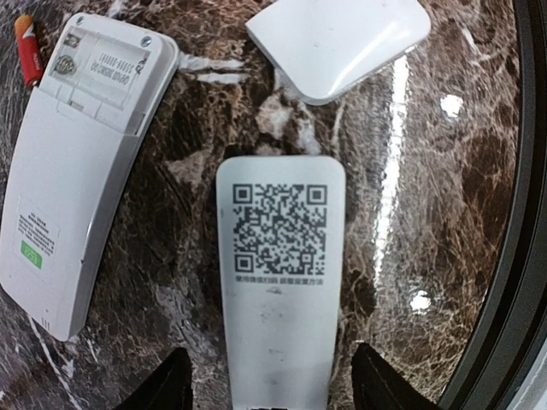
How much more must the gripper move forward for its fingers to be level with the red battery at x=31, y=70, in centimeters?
around 4.5 cm

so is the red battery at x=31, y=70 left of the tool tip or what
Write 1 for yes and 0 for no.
1

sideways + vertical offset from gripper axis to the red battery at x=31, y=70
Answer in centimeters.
10.8 cm left / 10.5 cm up

